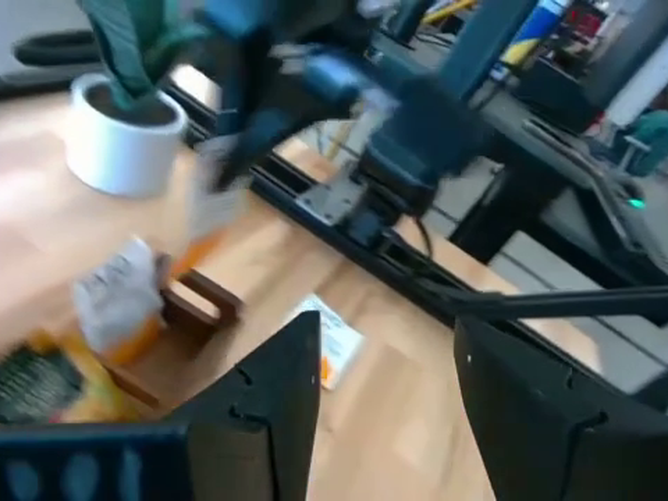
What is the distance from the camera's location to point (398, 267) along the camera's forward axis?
0.519m

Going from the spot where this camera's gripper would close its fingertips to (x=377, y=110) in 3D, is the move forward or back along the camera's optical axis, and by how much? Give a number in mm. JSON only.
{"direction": "forward", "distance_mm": 83}

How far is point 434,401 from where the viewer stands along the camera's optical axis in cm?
41.5

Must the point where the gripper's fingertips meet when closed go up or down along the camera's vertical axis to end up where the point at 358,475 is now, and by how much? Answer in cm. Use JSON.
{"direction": "down", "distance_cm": 14.5}

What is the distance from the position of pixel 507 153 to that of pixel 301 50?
2.141 feet

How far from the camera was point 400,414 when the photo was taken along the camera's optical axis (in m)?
0.388

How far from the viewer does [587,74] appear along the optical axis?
2.869 feet

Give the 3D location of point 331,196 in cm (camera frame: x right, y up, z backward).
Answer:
(-0.2, 6.6, -55.9)

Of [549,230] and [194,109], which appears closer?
[194,109]

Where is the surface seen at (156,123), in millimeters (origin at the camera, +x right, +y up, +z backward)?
(-165, 119, -427)

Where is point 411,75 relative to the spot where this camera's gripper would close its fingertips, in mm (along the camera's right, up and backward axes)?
(18, 93, -79)

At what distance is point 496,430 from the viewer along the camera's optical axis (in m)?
0.083

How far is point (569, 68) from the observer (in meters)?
0.918

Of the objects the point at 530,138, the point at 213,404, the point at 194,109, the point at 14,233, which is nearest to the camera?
the point at 213,404

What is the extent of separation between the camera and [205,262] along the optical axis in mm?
422

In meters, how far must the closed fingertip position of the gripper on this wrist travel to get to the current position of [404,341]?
0.364

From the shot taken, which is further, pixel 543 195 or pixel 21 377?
pixel 543 195

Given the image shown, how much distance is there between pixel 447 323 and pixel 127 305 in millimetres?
345

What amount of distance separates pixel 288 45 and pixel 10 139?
36.5 centimetres

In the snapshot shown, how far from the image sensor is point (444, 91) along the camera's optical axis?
0.175 meters

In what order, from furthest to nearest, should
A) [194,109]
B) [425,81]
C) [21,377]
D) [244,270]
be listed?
[194,109]
[244,270]
[21,377]
[425,81]

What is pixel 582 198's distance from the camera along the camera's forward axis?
888mm

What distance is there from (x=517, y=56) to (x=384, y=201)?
0.692 m

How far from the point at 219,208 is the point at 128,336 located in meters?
0.114

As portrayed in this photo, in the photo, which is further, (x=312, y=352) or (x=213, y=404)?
(x=312, y=352)

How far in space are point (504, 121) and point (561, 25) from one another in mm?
350

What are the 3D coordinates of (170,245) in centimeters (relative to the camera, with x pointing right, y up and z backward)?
(-14.9, 0.4, -41.8)
